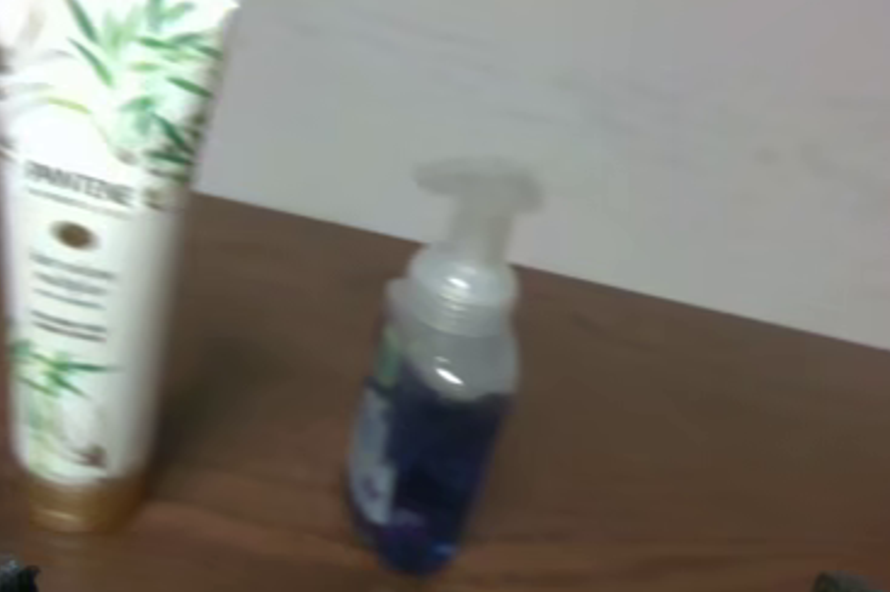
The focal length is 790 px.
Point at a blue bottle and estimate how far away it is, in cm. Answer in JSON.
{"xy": [442, 384], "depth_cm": 28.6}
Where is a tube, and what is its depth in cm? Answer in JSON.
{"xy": [107, 15], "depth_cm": 22.7}
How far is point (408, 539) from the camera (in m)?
0.322
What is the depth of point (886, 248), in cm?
62.4
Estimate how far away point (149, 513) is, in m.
0.326
